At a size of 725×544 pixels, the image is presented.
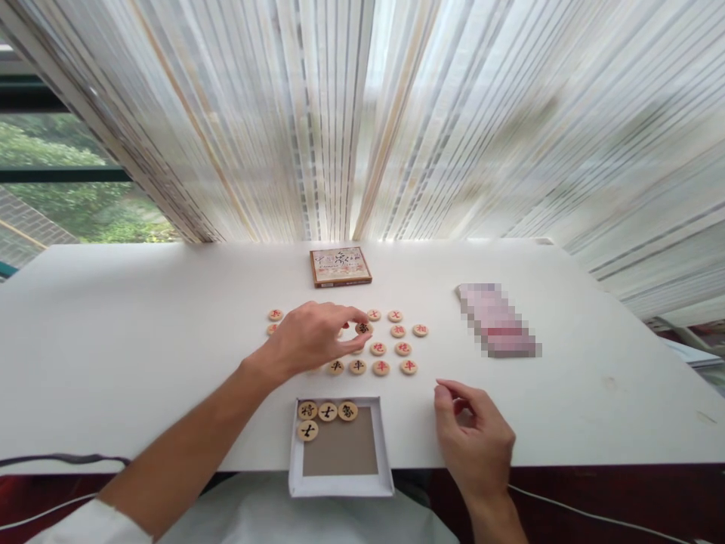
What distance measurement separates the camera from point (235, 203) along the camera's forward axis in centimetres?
42.9

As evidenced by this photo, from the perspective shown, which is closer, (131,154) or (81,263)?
(131,154)

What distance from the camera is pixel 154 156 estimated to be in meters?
0.310

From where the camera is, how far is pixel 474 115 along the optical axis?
331 millimetres

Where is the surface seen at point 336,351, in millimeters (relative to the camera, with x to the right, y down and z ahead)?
(-32, 122, 273)

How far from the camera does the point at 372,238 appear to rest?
58.8 cm

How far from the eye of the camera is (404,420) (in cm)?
32.4

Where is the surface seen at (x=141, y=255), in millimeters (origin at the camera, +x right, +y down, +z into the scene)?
(-508, -52, 476)

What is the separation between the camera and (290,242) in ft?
1.875

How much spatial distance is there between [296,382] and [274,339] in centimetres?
14.2

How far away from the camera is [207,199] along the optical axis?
0.437m

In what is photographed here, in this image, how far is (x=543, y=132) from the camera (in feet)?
1.243

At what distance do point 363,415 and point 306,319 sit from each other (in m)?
0.201

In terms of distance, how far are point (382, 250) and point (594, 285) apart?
0.445 metres

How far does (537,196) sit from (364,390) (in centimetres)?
56.1

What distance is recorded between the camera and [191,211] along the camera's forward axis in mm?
425

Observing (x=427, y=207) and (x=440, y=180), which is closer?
(x=440, y=180)

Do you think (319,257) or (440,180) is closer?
(440,180)

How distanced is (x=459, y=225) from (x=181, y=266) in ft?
2.171

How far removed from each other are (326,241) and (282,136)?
30.3 cm

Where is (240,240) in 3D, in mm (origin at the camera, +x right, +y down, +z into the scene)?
(-304, -104, 544)
